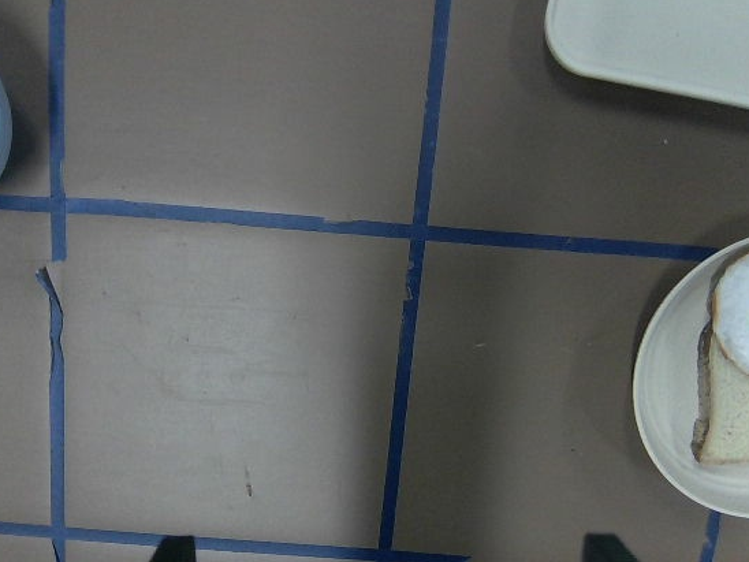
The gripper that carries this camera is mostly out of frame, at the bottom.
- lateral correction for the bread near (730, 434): Right: 25.7 cm
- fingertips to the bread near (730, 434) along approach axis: 27.2 cm
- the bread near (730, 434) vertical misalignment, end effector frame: Down: 4.9 cm
